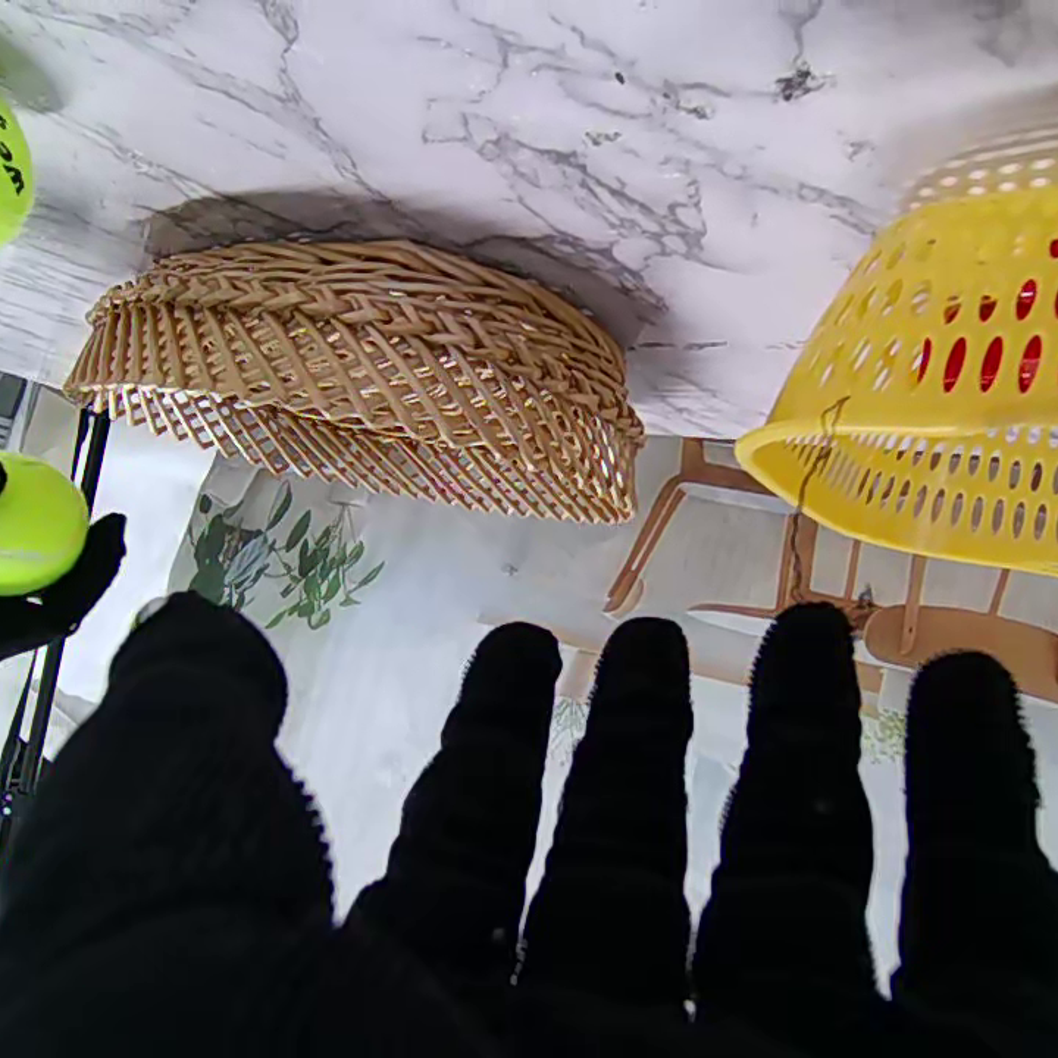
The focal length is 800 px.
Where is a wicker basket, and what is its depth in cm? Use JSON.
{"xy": [373, 365], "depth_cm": 27.3}
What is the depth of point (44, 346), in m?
0.660
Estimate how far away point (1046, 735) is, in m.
0.625
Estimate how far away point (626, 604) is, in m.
0.786
